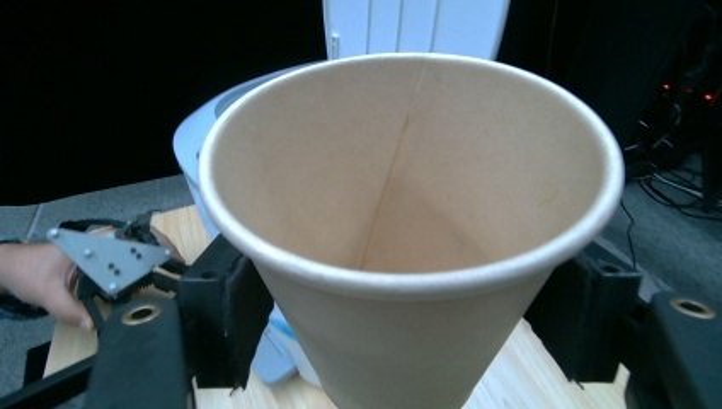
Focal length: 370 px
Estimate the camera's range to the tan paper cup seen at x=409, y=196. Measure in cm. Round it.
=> 12 centimeters
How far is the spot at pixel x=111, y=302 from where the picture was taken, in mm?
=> 348 millimeters
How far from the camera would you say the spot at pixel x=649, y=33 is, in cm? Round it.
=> 125 centimeters
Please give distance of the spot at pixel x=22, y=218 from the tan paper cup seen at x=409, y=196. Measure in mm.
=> 1890 millimeters
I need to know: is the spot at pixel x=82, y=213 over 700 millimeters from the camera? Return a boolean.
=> true
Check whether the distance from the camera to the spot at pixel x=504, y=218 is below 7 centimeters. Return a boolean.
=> false
